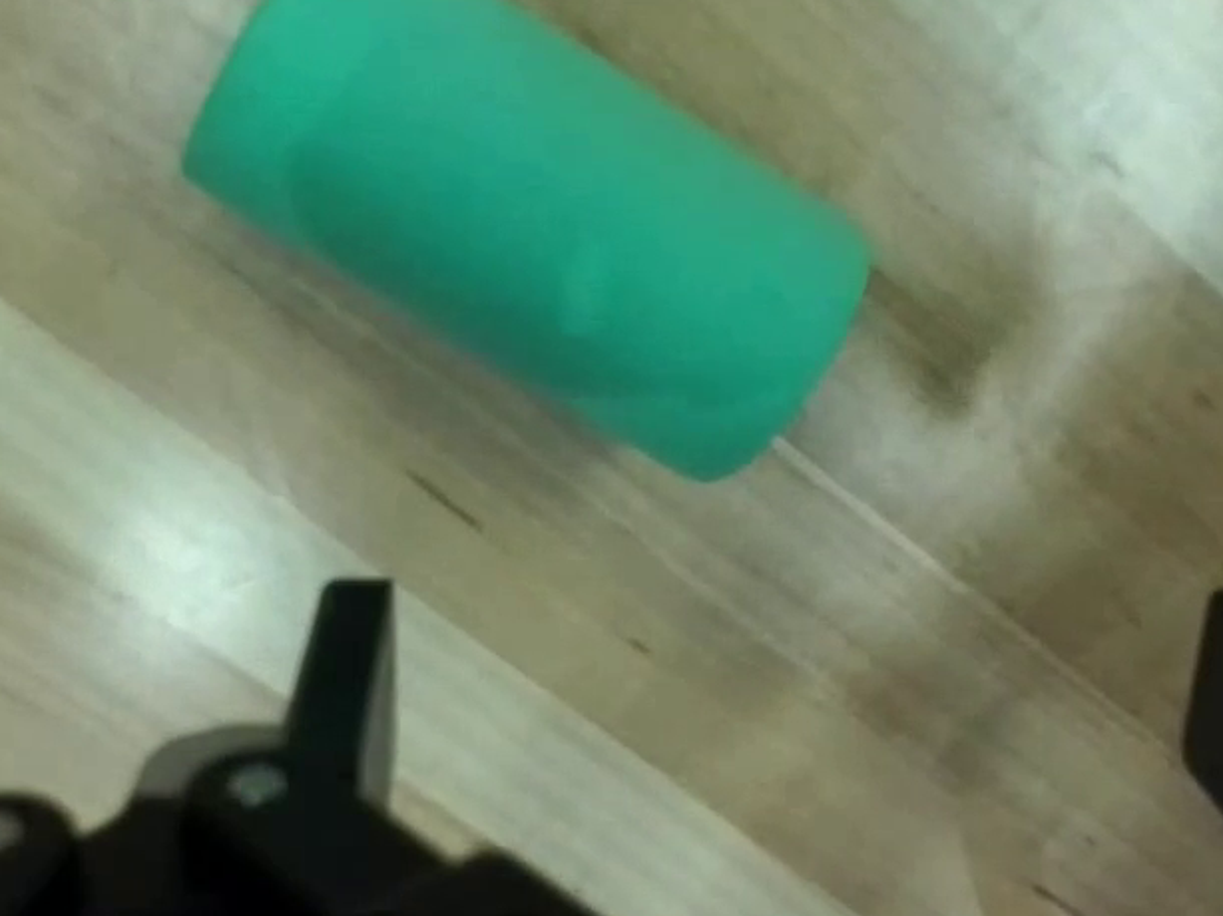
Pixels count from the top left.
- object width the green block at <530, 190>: 3.6 cm
